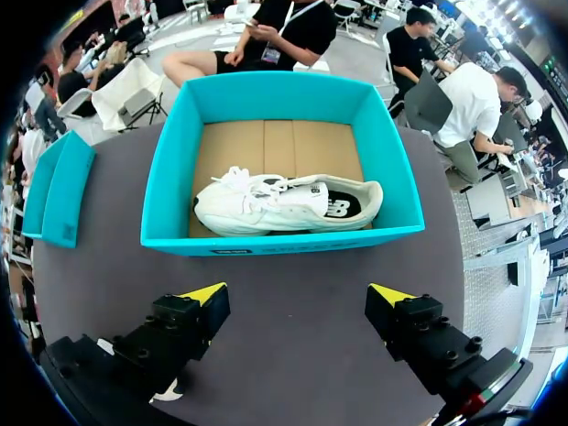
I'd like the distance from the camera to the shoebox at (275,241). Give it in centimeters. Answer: 19.8 cm or so.
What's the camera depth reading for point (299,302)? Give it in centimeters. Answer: Looks like 30.9 cm.
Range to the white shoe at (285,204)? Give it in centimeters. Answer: The white shoe at (285,204) sits about 24.5 cm away.
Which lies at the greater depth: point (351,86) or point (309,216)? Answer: Point (351,86).
